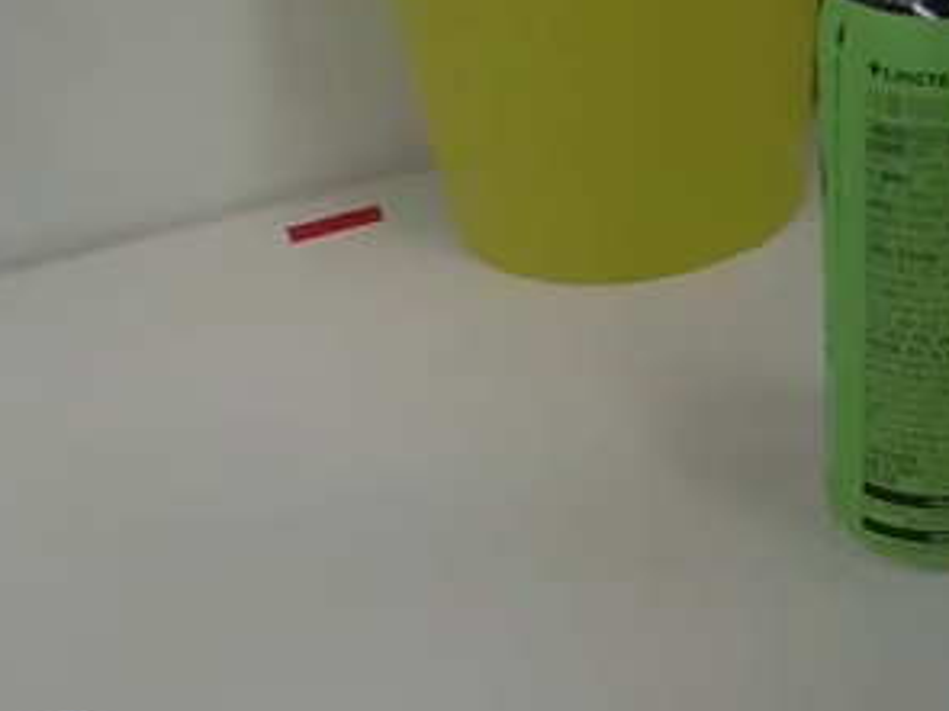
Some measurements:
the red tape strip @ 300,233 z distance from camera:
602 mm
